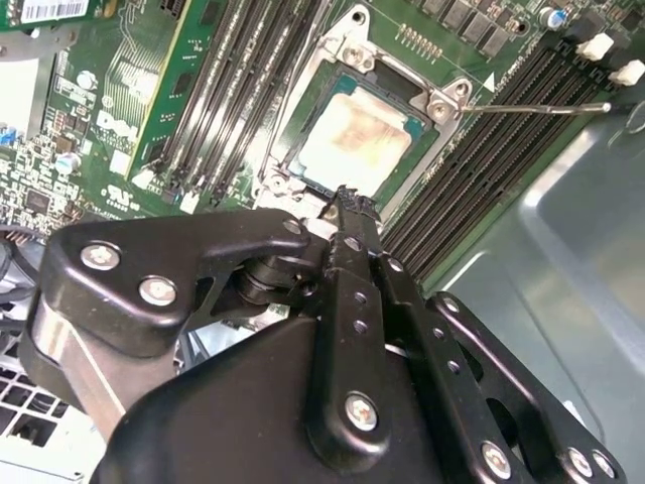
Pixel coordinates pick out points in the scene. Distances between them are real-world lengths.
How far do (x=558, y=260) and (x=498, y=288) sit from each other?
0.108 feet

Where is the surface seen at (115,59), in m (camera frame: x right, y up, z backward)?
(-0.090, 0.079, -0.175)

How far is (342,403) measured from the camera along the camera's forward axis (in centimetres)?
6.1

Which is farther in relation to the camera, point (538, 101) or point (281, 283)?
point (538, 101)

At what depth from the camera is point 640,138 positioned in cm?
16.6

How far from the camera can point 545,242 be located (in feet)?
0.609

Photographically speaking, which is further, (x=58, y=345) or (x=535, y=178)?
(x=535, y=178)

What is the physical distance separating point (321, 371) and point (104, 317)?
0.120 feet

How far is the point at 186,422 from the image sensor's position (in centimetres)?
5.4

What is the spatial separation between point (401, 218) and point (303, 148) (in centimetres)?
6.6

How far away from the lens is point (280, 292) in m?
0.111

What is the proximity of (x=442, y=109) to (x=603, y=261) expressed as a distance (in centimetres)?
9.1

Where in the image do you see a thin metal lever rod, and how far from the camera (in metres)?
(534, 106), 0.179 metres

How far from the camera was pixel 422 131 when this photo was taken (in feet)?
0.613

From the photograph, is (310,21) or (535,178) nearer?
(310,21)

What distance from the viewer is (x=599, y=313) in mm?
148

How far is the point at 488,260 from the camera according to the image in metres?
0.214

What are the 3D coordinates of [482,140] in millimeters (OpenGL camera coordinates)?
(78, 48, -193)
